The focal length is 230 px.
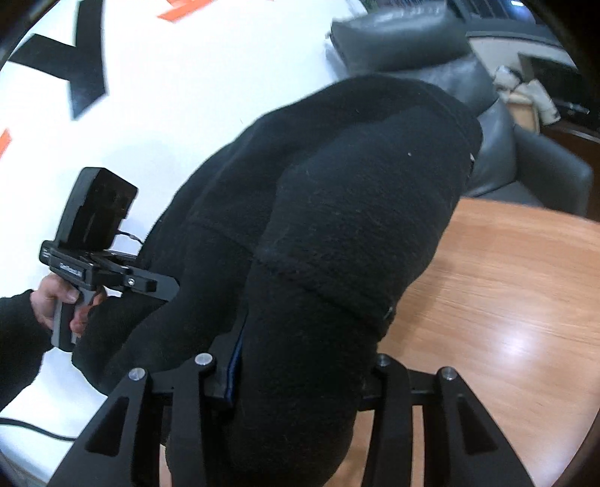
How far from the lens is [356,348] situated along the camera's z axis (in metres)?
0.072

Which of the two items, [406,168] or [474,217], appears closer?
[406,168]

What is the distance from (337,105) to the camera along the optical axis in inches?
5.98

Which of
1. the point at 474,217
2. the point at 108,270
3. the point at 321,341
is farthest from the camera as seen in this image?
the point at 474,217

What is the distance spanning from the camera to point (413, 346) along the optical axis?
174 mm

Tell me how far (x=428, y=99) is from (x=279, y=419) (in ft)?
0.764

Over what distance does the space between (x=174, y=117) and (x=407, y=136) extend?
508 mm

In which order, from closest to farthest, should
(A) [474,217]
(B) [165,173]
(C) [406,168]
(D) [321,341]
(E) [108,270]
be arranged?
(D) [321,341]
(C) [406,168]
(E) [108,270]
(A) [474,217]
(B) [165,173]

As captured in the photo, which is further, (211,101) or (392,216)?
(211,101)

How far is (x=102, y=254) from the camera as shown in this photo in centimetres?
16.2

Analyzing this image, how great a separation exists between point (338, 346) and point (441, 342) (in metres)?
0.153

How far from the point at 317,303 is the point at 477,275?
205 millimetres

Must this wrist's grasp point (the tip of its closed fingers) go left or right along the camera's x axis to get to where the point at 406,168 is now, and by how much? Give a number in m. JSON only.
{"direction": "right", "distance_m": 0.056}

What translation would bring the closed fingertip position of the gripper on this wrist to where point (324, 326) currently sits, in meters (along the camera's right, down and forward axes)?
(0.010, -0.012, -0.056)

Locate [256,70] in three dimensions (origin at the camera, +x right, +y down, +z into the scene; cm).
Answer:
(-10.0, -52.6, 48.7)

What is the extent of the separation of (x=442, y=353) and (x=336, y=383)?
150 mm

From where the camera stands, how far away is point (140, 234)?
1.363 feet

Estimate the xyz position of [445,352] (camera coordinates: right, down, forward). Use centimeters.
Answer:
(13.3, 8.5, 15.1)

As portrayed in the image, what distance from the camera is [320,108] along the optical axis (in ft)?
0.505

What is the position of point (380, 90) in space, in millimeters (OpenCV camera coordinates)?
(75, -139, 144)

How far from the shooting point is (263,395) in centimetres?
6.6

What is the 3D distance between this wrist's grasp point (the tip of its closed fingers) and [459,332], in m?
0.153

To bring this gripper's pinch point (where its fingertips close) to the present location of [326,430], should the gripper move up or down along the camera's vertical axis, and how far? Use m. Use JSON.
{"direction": "down", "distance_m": 0.022}

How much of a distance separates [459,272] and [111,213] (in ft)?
1.160

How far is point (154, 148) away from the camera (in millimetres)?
393

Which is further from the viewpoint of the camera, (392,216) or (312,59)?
(312,59)

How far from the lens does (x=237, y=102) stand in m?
0.487
